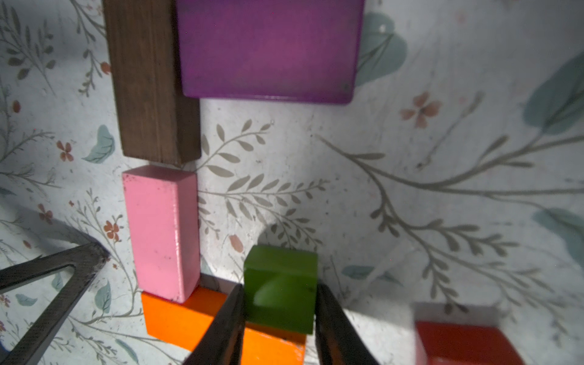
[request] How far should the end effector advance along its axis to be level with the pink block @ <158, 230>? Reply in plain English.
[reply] Counting only the direction the gripper points, the pink block @ <158, 230> is ahead of the jaw tips by 1.1cm.
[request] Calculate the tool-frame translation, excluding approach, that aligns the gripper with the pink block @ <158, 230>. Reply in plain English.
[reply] The in-plane displacement from the gripper axis to the pink block @ <158, 230> amounts to 5.8cm to the left and 2.6cm up.
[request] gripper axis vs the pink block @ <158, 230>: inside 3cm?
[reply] no
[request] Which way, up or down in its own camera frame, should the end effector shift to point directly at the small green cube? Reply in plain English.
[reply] To be aimed dead at the small green cube, I should move in my camera view up.
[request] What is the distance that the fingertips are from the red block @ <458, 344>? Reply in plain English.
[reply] Distance from the fingertips to the red block @ <458, 344>: 6.9cm.
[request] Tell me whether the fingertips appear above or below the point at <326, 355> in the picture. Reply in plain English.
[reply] In the picture, the fingertips are above the point at <326, 355>.
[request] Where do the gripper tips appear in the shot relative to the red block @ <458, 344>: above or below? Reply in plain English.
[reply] In the shot, the gripper tips are above the red block @ <458, 344>.
